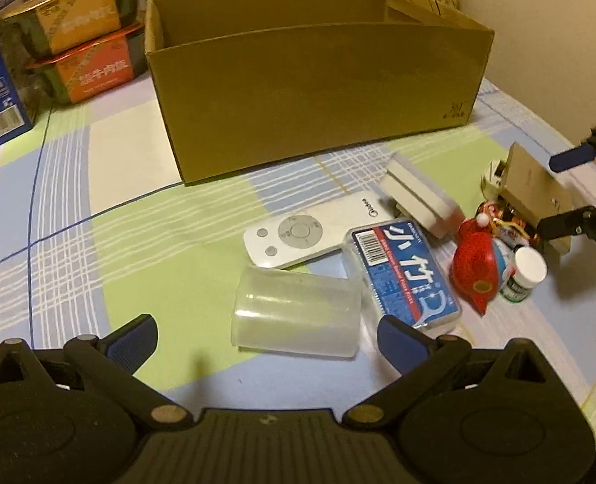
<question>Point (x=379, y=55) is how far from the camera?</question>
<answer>0.243 m.</answer>
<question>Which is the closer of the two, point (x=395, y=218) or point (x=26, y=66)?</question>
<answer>Point (x=395, y=218), I think.</answer>
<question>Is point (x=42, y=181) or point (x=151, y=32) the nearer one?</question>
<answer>Point (x=151, y=32) is in front.</answer>
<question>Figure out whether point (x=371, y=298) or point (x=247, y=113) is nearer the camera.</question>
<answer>Point (x=371, y=298), I think.</answer>
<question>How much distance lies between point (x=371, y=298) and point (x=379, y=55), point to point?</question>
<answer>Best guess: 0.194 m.</answer>
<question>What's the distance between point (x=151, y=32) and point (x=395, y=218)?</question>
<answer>Best guess: 0.245 m.</answer>
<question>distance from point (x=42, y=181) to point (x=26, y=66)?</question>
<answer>Estimated: 0.188 m.</answer>
